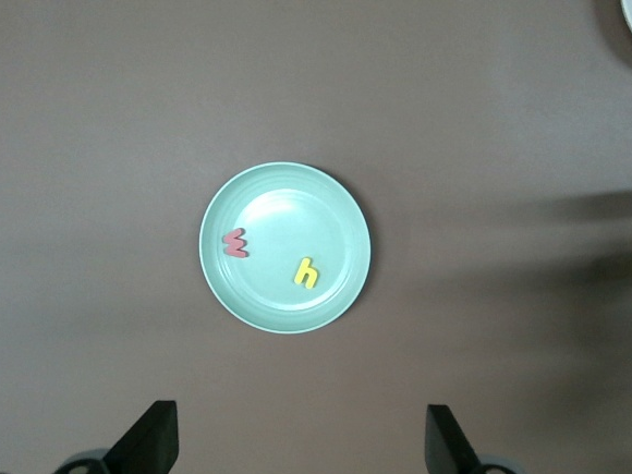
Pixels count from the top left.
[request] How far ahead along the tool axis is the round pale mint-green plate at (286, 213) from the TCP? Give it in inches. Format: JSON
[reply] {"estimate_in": 13.6}
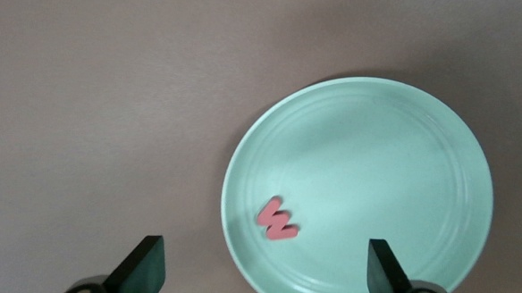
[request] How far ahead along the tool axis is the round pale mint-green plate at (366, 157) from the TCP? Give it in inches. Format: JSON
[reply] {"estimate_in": 4.3}
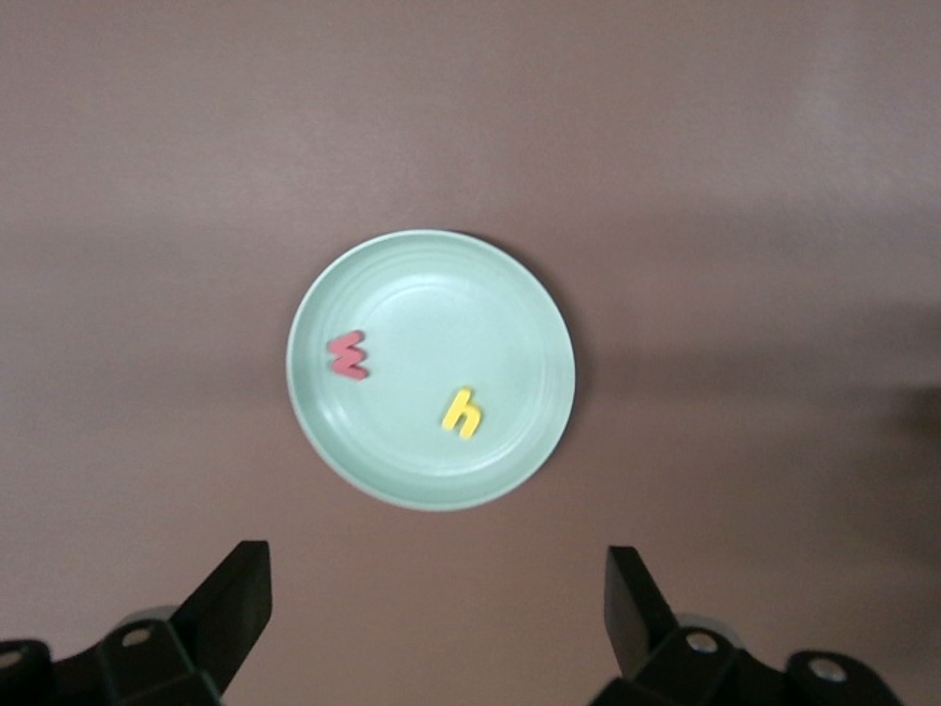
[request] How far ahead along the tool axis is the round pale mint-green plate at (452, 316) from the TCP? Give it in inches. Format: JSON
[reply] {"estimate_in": 9.6}
